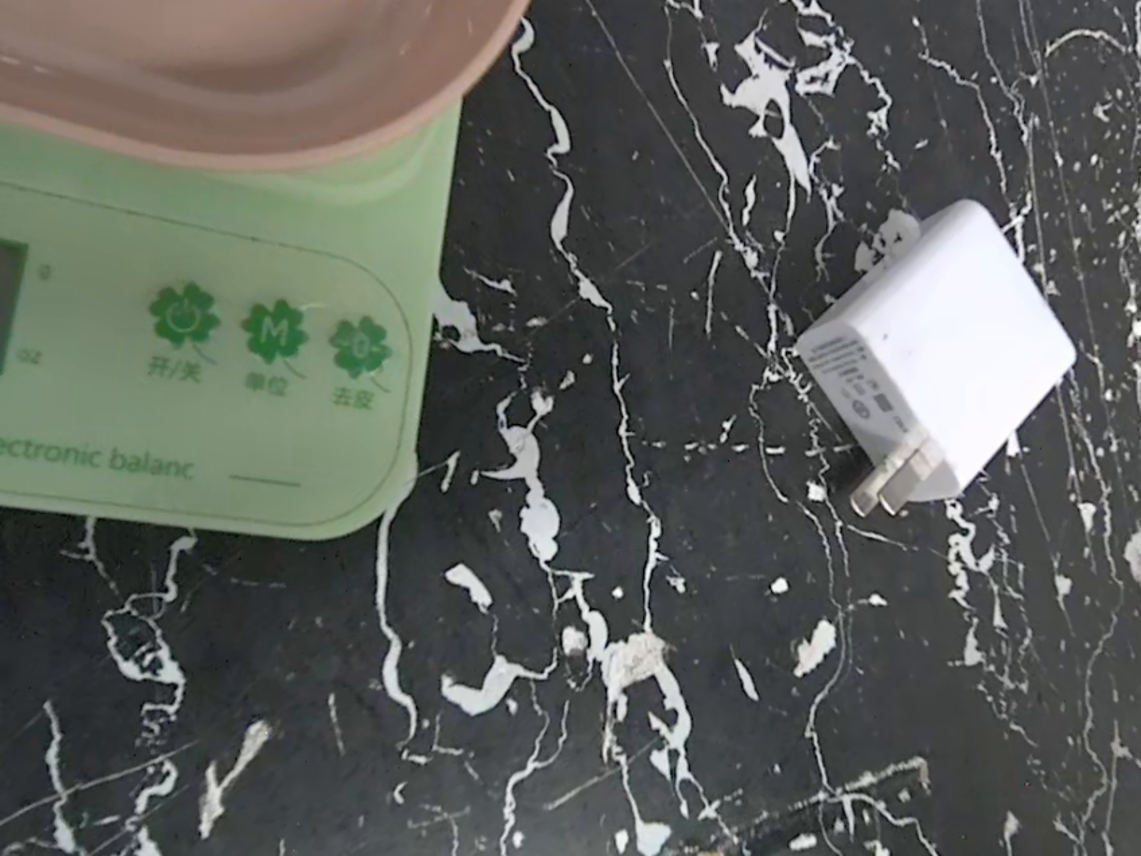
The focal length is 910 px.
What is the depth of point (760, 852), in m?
0.213
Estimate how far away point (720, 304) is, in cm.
22.5
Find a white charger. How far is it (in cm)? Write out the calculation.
Pixel: (937, 353)
Endpoints: (854, 288), (1003, 445)
Apparent size = sqrt((1003 - 854)^2 + (445 - 288)^2) = 216 px
Actual size ≈ 5.1 cm
Distance = focal length * actual size / apparent size = 910 * 5.1 / 216 = 21.5 cm
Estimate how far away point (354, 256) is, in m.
0.172
